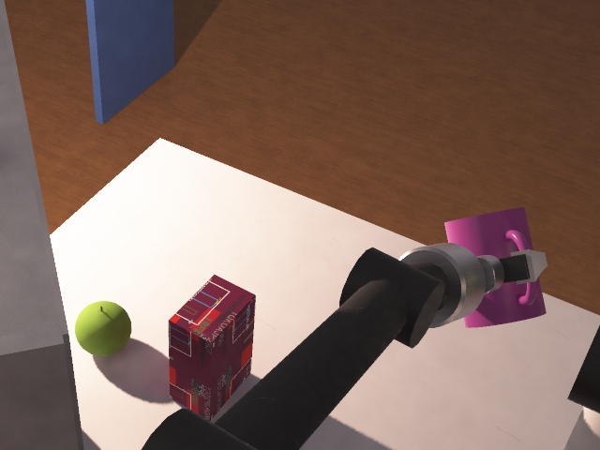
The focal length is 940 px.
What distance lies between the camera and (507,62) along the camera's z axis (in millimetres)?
3694

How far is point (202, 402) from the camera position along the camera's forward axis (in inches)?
47.52

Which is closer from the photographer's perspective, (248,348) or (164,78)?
(248,348)

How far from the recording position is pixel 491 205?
303.2 centimetres

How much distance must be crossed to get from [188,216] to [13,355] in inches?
40.39

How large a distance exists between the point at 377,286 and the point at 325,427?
582 mm

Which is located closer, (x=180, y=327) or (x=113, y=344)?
(x=180, y=327)

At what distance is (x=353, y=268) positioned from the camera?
2.360 feet

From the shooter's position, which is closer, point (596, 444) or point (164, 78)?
point (596, 444)

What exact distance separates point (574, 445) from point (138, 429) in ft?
2.326

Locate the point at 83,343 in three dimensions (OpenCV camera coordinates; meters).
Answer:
(-0.290, 0.159, 1.256)

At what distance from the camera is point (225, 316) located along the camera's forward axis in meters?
1.154

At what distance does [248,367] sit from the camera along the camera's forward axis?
1.273 m

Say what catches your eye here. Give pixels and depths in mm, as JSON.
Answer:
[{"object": "box", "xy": [211, 346], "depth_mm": 1124}]

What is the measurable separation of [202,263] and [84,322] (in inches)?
9.54

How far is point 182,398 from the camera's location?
4.033ft

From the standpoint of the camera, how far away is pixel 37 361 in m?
0.504

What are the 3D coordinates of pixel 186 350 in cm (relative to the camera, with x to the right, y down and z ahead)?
(-14.1, 15.5, 115.8)
